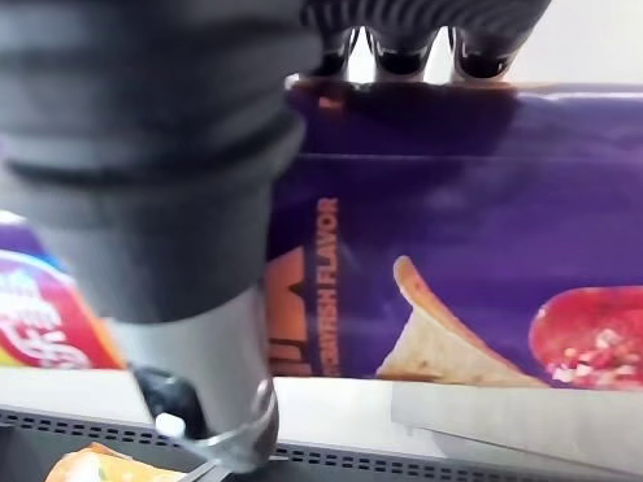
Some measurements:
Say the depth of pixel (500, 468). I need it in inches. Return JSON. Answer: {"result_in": 25.4}
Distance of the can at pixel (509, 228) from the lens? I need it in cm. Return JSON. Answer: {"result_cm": 7.6}
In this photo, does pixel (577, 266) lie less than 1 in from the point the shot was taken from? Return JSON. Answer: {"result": false}
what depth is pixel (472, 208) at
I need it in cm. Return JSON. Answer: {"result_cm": 7.6}
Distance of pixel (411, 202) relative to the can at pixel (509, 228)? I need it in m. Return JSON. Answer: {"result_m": 0.020}
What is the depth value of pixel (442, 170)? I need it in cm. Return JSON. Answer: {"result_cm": 7.5}
